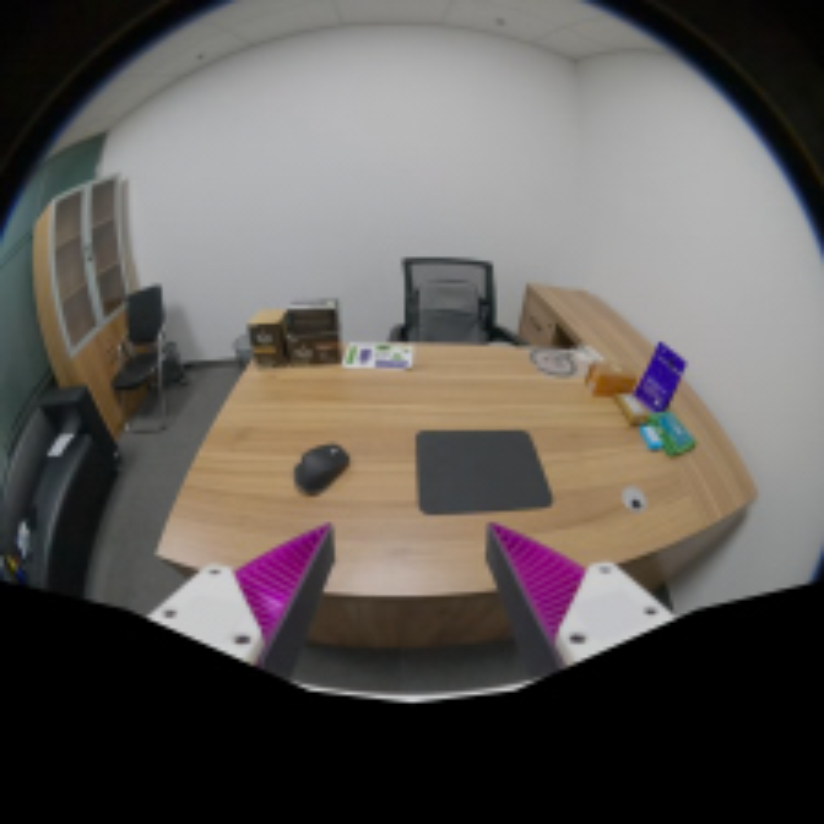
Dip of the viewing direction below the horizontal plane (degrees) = 40
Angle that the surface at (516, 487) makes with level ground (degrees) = 1
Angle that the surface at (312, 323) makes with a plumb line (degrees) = 3
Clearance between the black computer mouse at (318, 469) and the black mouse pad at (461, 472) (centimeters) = 12.7
